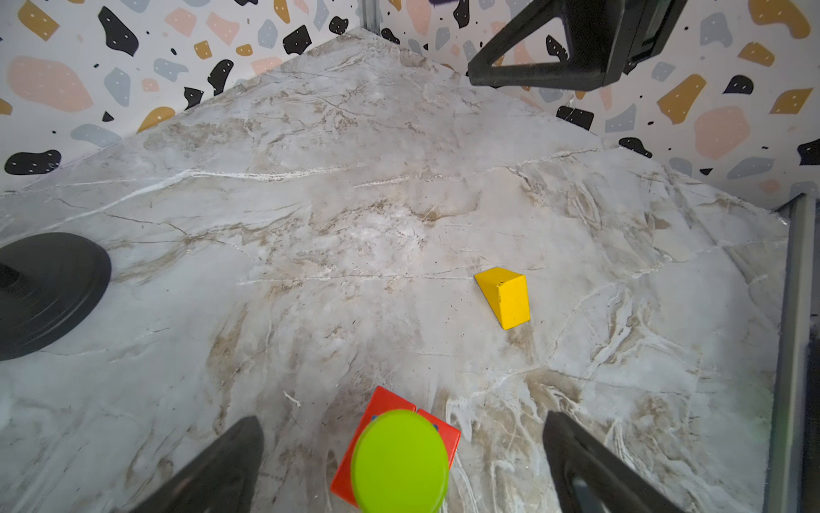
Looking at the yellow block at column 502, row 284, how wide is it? 1.4 inches
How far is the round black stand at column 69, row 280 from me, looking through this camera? 10.1 inches
